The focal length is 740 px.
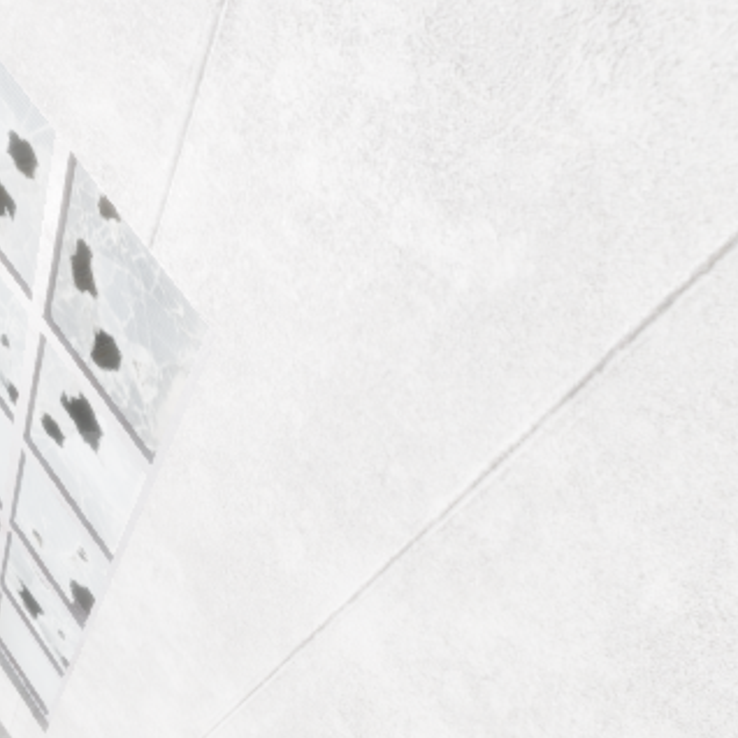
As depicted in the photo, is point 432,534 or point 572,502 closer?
point 572,502

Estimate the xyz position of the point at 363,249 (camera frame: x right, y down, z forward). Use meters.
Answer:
(-0.01, -0.31, 1.98)

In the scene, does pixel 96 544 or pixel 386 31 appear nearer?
pixel 386 31

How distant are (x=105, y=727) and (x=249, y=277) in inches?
167

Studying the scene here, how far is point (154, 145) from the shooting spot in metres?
2.47

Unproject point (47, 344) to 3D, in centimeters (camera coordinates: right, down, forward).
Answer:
(-158, -11, 386)

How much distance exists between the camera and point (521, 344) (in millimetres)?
1721

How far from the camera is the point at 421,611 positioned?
2.32 metres

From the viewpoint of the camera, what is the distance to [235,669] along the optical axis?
11.2 ft

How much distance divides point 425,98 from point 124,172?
4.41 ft

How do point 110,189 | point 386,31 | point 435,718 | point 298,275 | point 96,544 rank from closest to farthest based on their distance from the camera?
point 386,31 < point 298,275 < point 435,718 < point 110,189 < point 96,544

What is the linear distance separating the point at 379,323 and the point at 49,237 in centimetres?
194

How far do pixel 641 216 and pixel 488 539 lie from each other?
3.22ft

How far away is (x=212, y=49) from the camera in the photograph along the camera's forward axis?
2.13 meters

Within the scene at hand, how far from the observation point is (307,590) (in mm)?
2748

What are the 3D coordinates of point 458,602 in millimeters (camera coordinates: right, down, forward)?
(274, 705, 2179)

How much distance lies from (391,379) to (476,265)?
46 cm

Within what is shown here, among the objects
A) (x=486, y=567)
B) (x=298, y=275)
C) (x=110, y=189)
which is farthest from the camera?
(x=110, y=189)

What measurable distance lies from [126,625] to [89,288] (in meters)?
4.51

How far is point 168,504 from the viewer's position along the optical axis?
330 centimetres

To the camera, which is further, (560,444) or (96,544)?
(96,544)

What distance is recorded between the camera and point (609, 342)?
61.3 inches

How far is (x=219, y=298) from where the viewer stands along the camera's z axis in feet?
8.22
